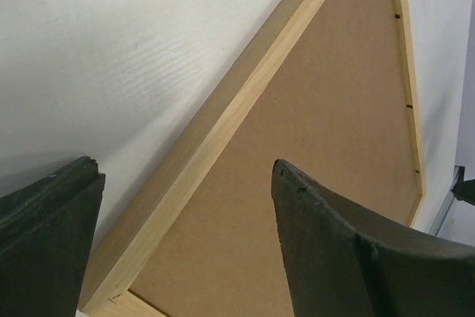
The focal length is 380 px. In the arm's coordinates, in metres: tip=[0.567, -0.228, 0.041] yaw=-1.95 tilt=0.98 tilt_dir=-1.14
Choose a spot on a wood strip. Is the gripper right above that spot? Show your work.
Wood strip: pixel (126, 248)
Spot straight below the gripper: (143, 151)
Error right in the picture: about -0.018 m
Error up in the picture: about -0.036 m
Picture right, in the arm's axes = (cos(yaw), sin(yaw)) = (cos(-1.95), sin(-1.95)) = (-0.370, -0.929)
Picture up, in the arm's axes = (-sin(yaw), cos(yaw)) = (0.929, -0.370)
Move = error right * picture right + error up * picture up = -0.018 * (-0.370, -0.929) + (-0.036) * (0.929, -0.370) = (-0.027, 0.030) m
New position = tip + move = (0.567, -0.228) + (-0.027, 0.030) = (0.540, -0.198) m
Length of the move = sqrt((-0.027)^2 + 0.030^2) = 0.040 m
Lined up (within 0.02 m)? 0.040 >= 0.02, so no
